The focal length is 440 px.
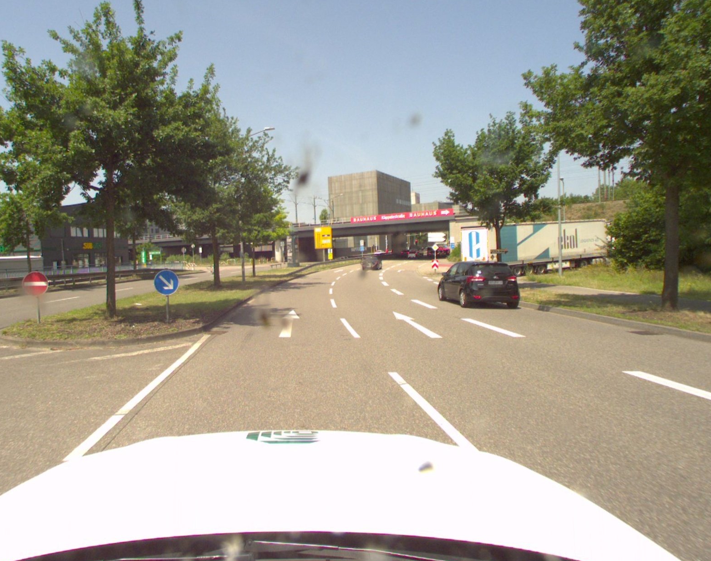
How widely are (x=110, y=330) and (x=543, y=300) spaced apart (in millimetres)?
13727

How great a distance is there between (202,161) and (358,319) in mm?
5804

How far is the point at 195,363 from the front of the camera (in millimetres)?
6576

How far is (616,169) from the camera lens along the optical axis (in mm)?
13706

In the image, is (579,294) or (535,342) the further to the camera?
(579,294)

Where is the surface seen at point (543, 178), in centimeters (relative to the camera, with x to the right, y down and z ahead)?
(793, -443, 2101)

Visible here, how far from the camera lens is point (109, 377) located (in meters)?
5.57

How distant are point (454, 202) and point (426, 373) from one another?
2006 cm

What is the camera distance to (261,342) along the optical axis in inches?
339

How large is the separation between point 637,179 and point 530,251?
23716 millimetres

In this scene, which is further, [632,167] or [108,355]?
[632,167]

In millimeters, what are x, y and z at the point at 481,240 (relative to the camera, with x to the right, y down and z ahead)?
(8696, -2922, 34078)

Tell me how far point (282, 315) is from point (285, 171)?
1410 cm

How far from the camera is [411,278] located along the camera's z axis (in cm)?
3414

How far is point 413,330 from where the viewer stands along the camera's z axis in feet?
34.7

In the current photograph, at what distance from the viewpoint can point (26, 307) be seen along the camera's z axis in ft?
48.1

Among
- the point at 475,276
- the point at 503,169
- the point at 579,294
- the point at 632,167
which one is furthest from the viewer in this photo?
the point at 503,169

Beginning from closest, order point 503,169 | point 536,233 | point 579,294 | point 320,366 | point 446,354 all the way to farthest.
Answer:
point 320,366, point 446,354, point 579,294, point 503,169, point 536,233

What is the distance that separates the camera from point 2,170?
829 centimetres

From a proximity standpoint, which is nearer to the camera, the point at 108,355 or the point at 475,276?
the point at 108,355

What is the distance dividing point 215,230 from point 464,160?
12639 millimetres

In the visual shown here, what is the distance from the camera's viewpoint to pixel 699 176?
37.9ft

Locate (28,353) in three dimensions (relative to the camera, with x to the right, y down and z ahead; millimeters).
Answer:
(-5990, 1348, 7200)
